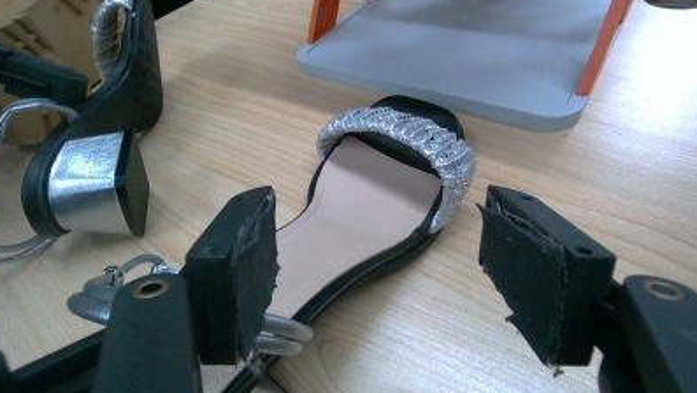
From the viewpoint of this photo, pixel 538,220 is 8.3 centimetres away.
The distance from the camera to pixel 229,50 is 40.8 centimetres.
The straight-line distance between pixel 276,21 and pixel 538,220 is 43.0 centimetres.
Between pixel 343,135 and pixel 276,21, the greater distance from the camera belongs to pixel 276,21.
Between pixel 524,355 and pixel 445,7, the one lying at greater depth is pixel 445,7.
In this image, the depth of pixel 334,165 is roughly 23.6 centimetres.
